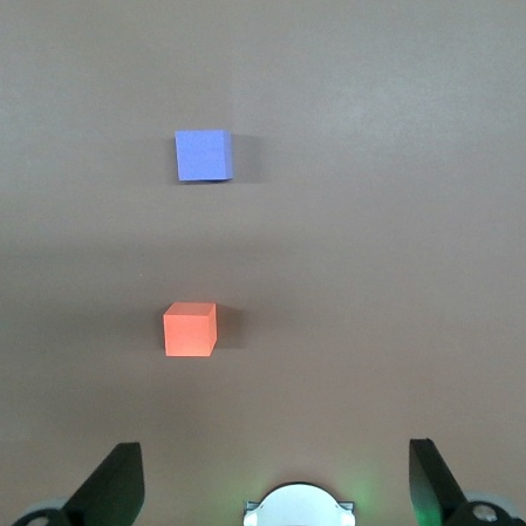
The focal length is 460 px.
Width-wise, the orange block at [190, 322] comes in at 7.0 cm.
Width-wise, the sky-blue block at [203, 151] comes in at 6.6 cm.
The orange block at [190, 322] is at a depth of 62.3 cm.
The distance between the lens and the sky-blue block at [203, 151] is 56.2 cm.
